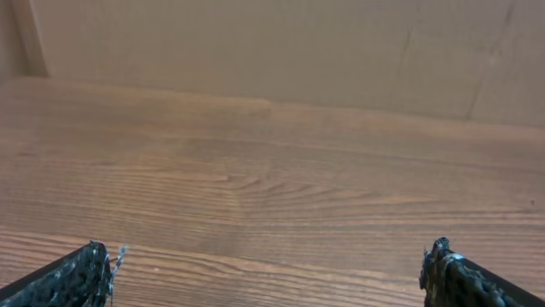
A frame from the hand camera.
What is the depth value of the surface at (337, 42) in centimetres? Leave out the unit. 56.4
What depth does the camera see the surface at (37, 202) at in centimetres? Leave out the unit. 35.0
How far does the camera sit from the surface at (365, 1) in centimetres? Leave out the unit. 52.7
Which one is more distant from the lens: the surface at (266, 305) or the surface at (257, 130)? surface at (257, 130)
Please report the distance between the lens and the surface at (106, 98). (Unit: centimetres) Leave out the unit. 58.7
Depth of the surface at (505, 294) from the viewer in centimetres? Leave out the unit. 6.9
